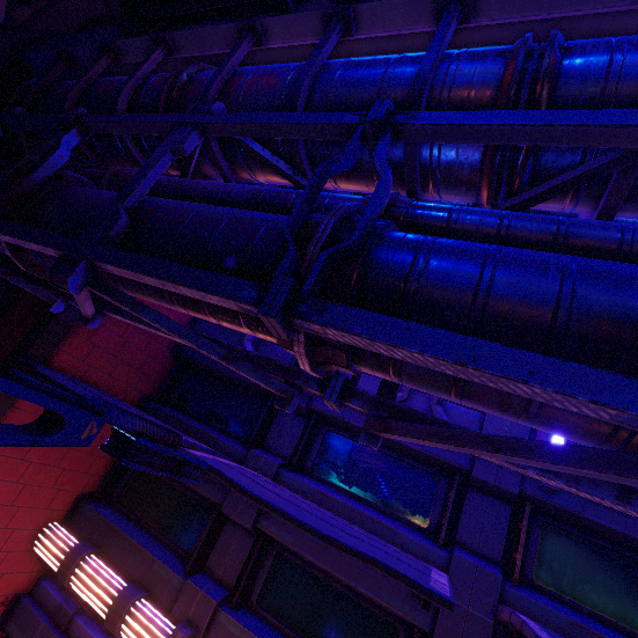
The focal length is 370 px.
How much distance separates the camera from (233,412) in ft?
36.8

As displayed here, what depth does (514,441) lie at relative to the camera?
8.54 ft

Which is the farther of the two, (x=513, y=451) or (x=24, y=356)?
(x=24, y=356)

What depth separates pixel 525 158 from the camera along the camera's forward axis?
12.3 feet

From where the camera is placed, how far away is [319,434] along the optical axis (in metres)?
10.1

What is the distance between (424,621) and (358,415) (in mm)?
4046

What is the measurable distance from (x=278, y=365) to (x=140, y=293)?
6.28 feet

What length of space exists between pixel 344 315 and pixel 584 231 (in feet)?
8.58

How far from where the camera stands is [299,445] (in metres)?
10.1

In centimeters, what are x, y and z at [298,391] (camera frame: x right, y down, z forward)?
(-26, 86, 449)

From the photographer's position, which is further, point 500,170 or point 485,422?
point 485,422

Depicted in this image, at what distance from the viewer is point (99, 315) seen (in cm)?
609

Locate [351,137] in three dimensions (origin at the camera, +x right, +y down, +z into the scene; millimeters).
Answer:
(327, -1873, 3728)

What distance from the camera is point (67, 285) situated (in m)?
3.55

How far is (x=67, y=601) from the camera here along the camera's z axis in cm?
934

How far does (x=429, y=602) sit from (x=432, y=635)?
4.33 metres

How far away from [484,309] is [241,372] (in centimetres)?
267

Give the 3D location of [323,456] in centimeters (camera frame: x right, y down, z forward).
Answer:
(10, 359, 996)

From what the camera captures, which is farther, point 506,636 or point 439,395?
point 506,636

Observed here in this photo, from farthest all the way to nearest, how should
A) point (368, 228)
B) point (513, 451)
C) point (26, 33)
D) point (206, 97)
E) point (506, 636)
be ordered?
1. point (26, 33)
2. point (506, 636)
3. point (206, 97)
4. point (368, 228)
5. point (513, 451)

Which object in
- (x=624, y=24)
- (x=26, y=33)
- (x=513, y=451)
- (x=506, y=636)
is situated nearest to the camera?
(x=513, y=451)

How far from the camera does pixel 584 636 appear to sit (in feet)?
22.3

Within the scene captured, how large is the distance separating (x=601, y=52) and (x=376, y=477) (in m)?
8.81
